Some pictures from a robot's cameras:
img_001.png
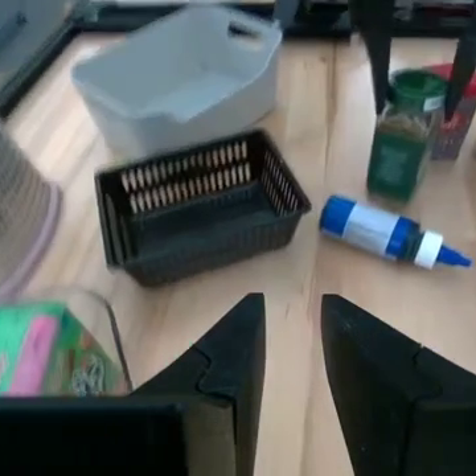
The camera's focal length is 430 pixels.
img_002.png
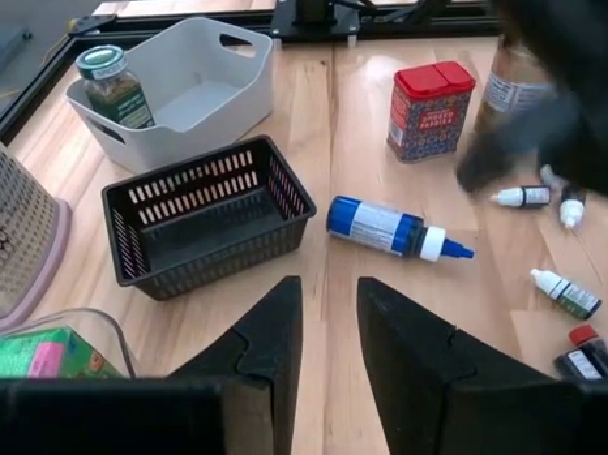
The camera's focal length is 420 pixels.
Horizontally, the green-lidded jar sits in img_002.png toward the left.
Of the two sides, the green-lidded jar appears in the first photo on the right.
